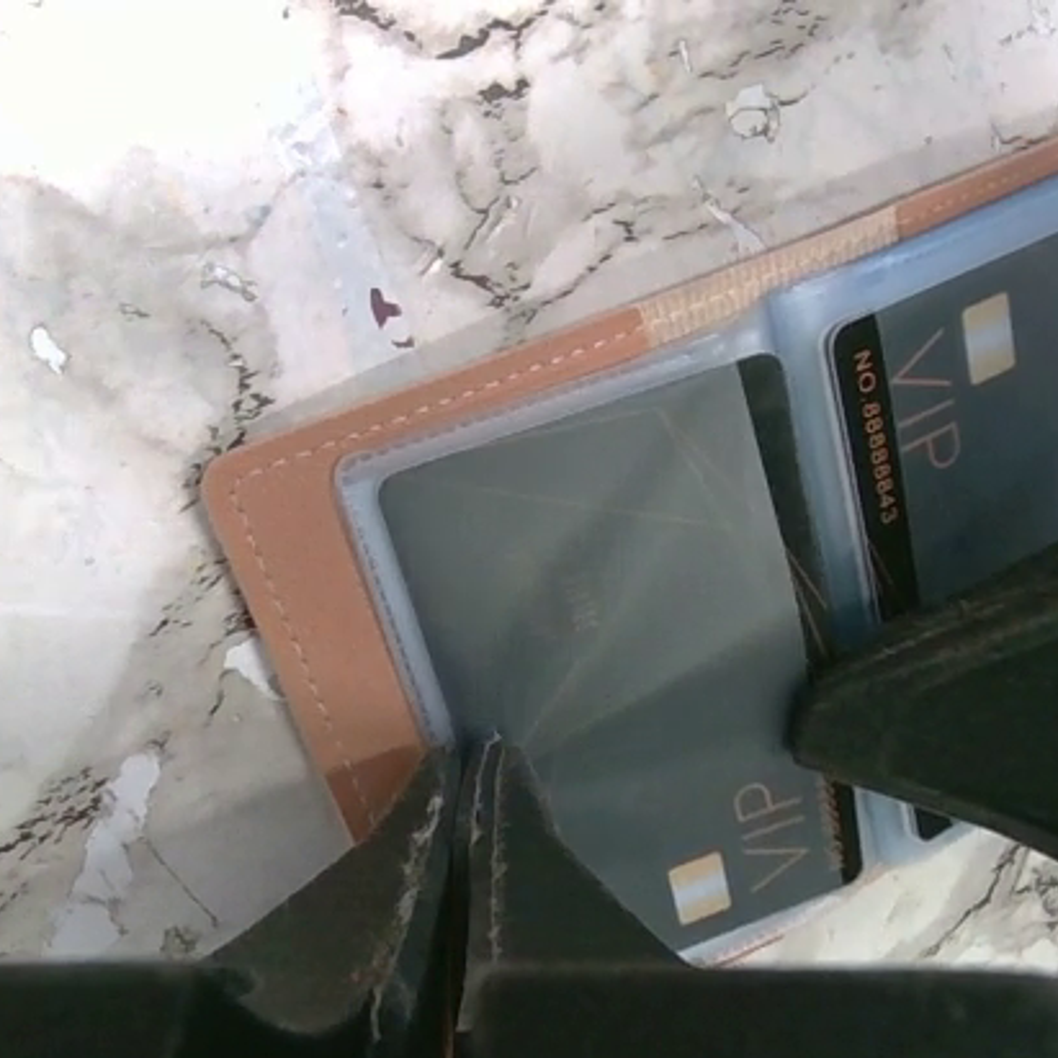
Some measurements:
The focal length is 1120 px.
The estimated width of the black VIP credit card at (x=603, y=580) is 5.5 centimeters.
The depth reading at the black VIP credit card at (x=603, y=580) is 14.9 centimeters.
